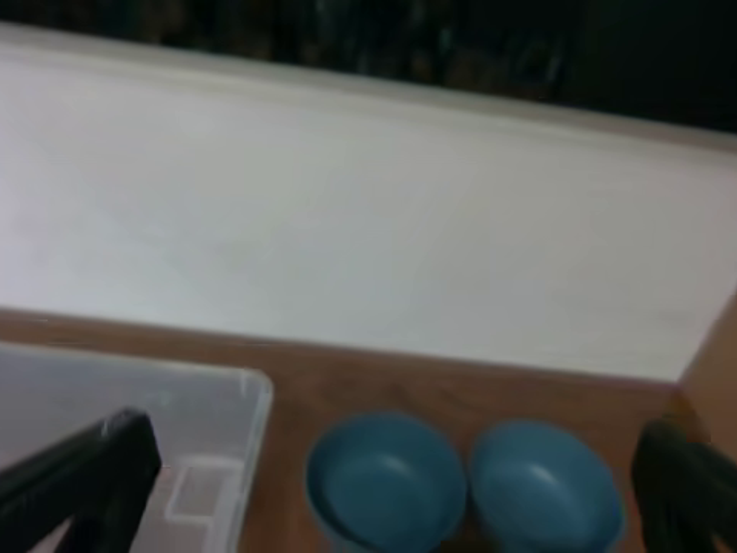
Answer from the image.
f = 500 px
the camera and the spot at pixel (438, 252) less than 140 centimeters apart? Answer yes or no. Yes
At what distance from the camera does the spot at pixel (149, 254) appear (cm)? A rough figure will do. About 67 centimeters
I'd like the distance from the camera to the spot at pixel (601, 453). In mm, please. About 650 millimeters
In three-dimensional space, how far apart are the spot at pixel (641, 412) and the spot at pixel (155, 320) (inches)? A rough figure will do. About 29 inches
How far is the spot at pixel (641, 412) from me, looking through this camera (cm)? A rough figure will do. About 73 centimeters
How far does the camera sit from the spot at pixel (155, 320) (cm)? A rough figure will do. About 73 centimeters
